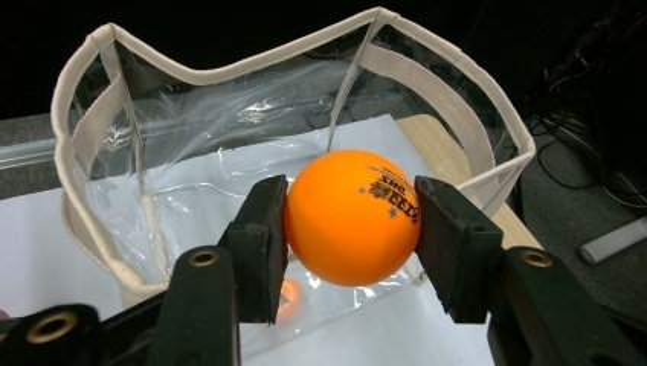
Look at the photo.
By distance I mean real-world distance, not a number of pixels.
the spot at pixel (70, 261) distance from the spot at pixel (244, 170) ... 196 millimeters
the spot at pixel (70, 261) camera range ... 321 millimeters
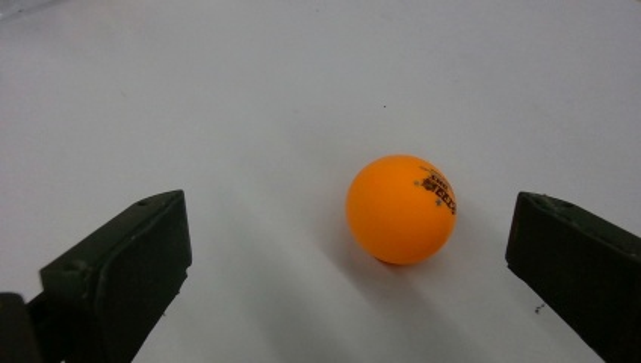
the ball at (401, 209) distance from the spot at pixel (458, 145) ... 73 millimeters
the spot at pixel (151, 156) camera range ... 152 millimeters
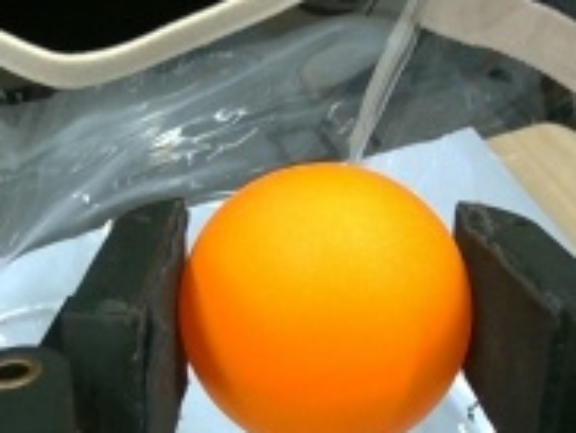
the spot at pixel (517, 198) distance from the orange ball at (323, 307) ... 401 millimeters
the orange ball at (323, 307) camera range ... 84 millimeters
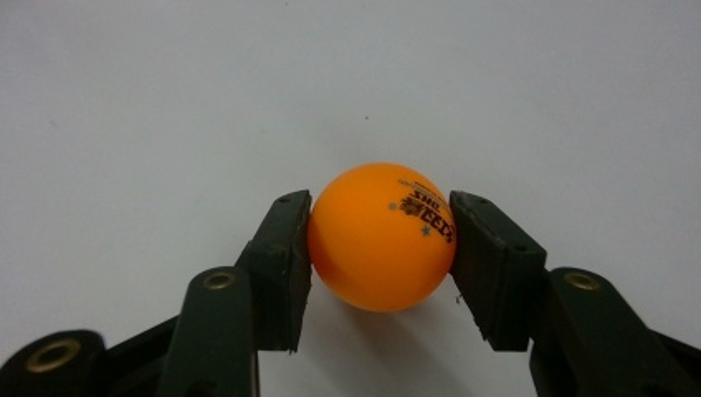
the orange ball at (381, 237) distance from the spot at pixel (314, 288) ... 61 millimeters
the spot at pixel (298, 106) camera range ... 163 millimeters
